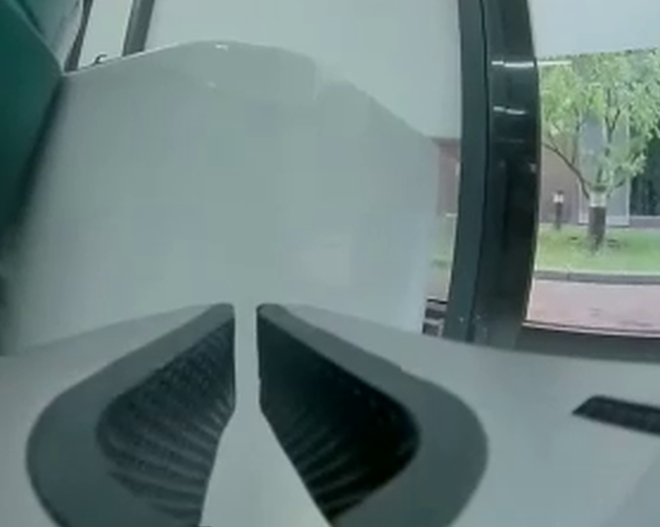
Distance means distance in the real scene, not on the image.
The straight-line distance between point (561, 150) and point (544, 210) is 183mm.
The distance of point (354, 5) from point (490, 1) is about 549mm.
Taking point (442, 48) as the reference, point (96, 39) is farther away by 1070mm.
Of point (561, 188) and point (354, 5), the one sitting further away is point (354, 5).
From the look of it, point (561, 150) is 1004mm from the camera.
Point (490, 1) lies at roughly 940mm from the camera.
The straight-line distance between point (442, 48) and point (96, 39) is 2821mm.
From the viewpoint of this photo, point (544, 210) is 1043mm away.
